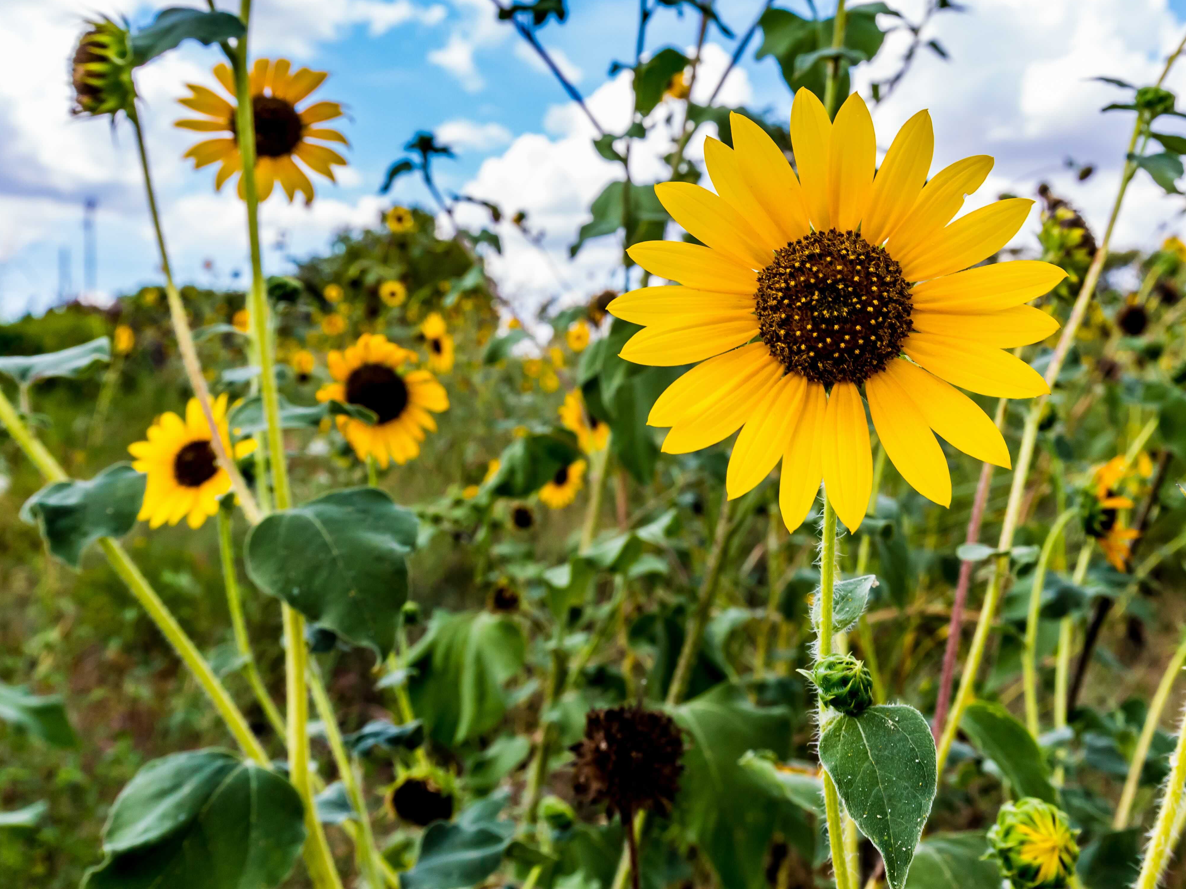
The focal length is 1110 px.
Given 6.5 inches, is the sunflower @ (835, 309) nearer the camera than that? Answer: Nope.
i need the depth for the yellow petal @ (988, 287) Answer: Approx. 9.7 inches.
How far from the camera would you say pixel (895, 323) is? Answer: Approx. 10.2 inches.
